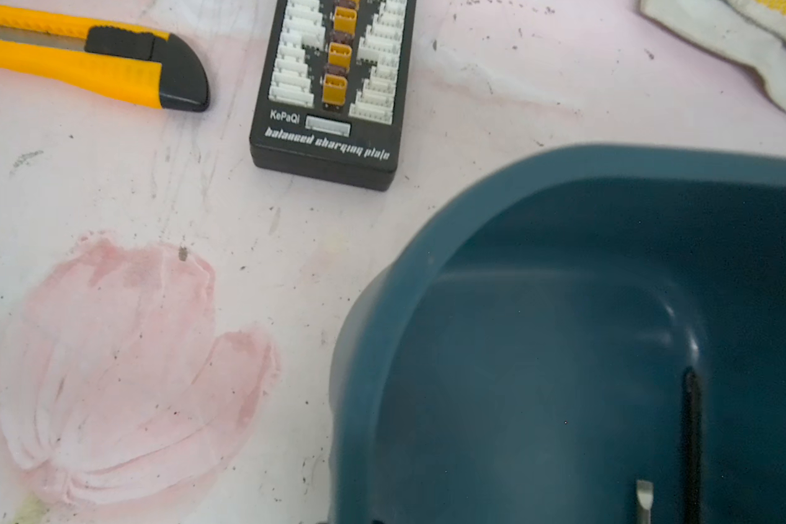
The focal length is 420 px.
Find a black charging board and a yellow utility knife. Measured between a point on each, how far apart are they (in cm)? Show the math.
Black charging board: pixel (312, 138), depth: about 18.6 cm
Yellow utility knife: pixel (134, 63), depth: about 18.8 cm
Difference across the image: about 8.7 cm
Depth difference = 18.8 - 18.6 = 0.2 cm
Distance = sqrt(difference across the image^2 + depth difference^2) = sqrt(8.7^2 + 0.2^2) = 8.7 cm
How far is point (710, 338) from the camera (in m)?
0.17
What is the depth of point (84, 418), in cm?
17.0
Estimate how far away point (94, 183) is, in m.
0.19
